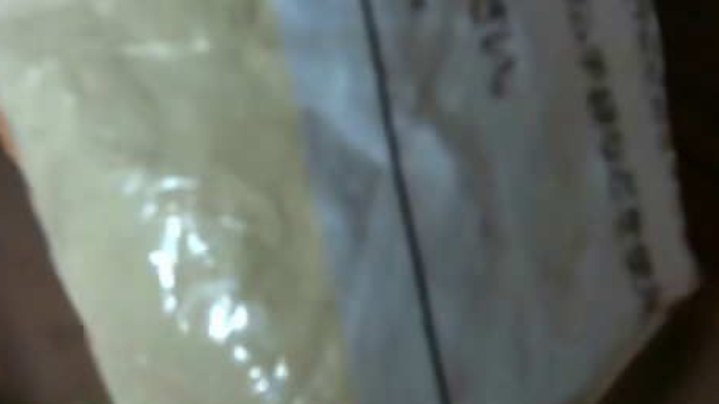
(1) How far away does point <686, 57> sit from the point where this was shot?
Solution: 0.113 m
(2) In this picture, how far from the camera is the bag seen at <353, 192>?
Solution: 0.066 m
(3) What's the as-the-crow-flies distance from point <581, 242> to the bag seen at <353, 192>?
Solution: 0.038 m
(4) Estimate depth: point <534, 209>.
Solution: 0.074 m
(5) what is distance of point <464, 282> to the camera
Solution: 0.070 m
